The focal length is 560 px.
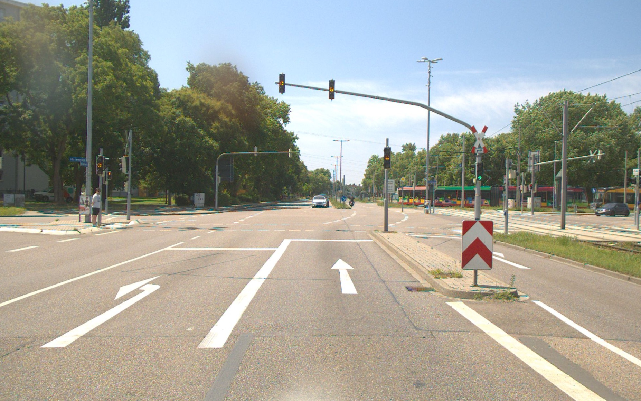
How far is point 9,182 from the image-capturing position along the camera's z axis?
68.5 meters

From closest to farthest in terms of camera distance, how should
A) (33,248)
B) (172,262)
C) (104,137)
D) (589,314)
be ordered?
(589,314), (172,262), (33,248), (104,137)

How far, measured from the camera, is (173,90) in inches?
2573

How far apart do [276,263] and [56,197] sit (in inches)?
1835

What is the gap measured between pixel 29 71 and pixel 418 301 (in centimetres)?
4853

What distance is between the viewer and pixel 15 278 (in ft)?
34.0

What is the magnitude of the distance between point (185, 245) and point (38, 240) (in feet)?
19.8

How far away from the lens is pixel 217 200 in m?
63.1

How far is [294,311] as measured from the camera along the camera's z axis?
7.38m

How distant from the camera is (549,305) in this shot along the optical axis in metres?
7.94

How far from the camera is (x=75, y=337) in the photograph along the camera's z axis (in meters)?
6.10

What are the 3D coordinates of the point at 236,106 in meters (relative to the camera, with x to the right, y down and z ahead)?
(-9.20, -9.91, 61.65)

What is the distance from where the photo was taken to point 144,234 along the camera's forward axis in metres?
21.5

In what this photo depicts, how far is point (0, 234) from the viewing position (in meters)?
21.9

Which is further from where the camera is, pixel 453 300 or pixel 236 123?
pixel 236 123

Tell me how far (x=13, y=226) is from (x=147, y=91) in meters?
29.2

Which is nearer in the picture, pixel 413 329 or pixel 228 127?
pixel 413 329

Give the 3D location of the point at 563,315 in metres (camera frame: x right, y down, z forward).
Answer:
(3.24, 1.46, 7.39)

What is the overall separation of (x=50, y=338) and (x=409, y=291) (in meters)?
5.25

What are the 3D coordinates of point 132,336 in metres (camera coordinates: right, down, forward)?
(-2.04, 1.41, 6.09)

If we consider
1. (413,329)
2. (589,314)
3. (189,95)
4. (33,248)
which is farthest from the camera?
(189,95)

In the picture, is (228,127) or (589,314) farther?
(228,127)

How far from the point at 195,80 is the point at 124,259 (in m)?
55.5
